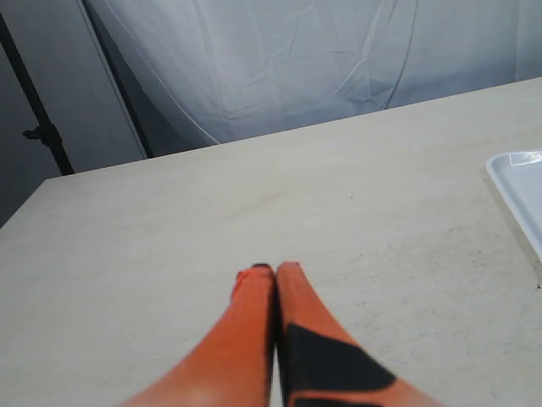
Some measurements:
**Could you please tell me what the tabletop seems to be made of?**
Light-coloured wood

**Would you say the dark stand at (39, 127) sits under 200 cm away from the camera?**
yes

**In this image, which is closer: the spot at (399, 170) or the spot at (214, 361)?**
the spot at (214, 361)

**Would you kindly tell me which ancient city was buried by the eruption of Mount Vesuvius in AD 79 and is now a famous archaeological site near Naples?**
The city was Pompeii.

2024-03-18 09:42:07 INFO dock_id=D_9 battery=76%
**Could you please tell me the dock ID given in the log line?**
D_9

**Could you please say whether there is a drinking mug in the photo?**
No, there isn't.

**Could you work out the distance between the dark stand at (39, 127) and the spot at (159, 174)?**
26.6 cm

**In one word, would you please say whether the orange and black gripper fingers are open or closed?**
Closed

